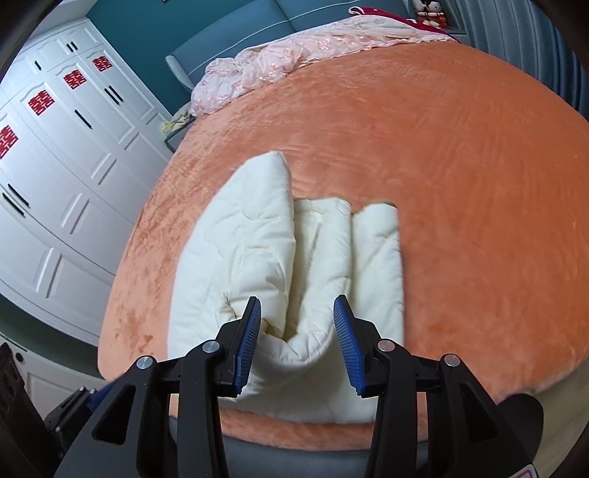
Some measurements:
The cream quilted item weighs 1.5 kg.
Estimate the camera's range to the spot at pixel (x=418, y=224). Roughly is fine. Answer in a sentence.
The camera is 279 mm from the spot at pixel (x=418, y=224).

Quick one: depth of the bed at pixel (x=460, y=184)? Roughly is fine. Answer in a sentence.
I'd estimate 275 mm.

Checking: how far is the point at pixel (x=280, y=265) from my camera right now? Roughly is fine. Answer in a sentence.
It's roughly 174 mm from the lens.

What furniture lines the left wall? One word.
Wardrobe

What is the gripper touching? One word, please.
Fabric

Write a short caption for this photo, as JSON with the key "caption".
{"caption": "A robot gripper over a folded cream quilted item on an orange bedspread"}

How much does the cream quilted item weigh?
1.5 kg

